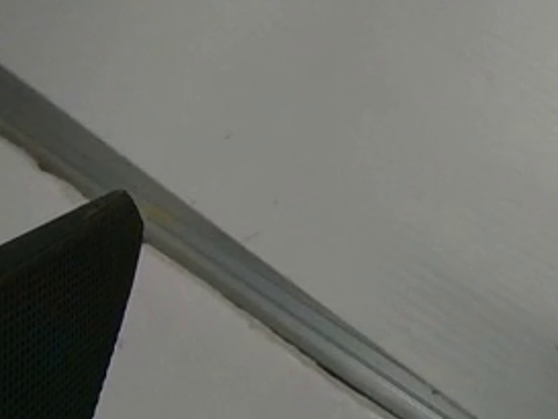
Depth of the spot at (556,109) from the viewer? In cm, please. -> 28.9 centimeters
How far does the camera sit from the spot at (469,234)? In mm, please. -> 307 millimeters
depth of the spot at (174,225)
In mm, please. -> 381 millimeters
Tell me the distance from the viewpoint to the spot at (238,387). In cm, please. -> 35.6 centimeters
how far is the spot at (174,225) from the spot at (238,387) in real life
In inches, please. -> 3.1 inches
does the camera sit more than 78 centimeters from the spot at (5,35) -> no
